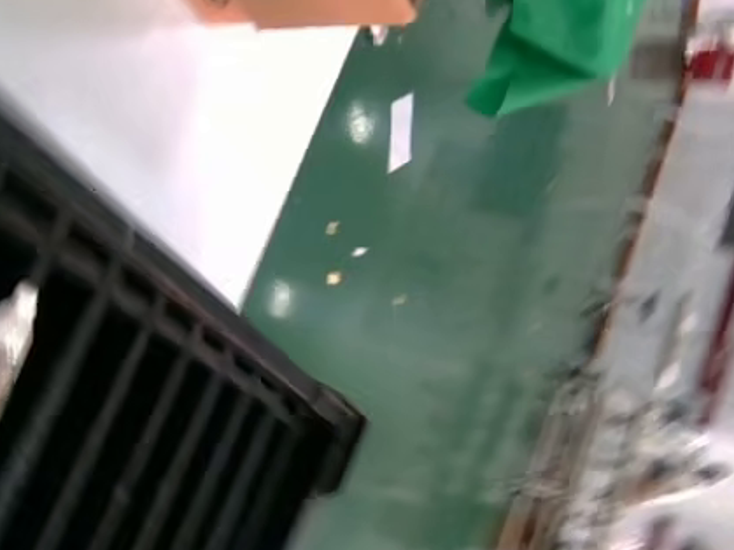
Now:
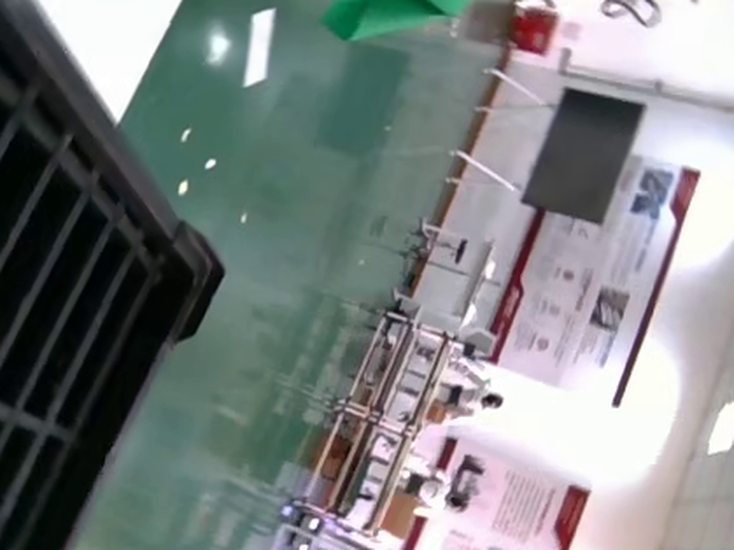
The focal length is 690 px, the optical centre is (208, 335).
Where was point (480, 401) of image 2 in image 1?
[697, 474]
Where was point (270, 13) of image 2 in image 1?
[410, 98]
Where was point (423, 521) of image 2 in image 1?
out of view
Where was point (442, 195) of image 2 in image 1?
[621, 247]
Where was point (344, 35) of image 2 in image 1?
[489, 113]
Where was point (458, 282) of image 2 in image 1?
[650, 340]
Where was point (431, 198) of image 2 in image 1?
[609, 252]
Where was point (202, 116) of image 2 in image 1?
[349, 207]
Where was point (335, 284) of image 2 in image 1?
[506, 353]
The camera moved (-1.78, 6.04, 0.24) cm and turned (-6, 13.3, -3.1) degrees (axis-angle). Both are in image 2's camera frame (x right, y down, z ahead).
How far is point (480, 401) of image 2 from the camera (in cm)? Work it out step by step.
Match in image 1: (697, 474)
Lens distortion: small
Without the rotation = (697, 474) rotated by (6, -13.3, 3.1) degrees = (477, 407)
Disparity in y = 407 - 401 = 6 px, too small to triangulate
Estimated depth ≈ 639.1 cm
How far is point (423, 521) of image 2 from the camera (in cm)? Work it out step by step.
Match in image 1: out of view, so can't triangulate
Estimated depth ≈ 629.5 cm
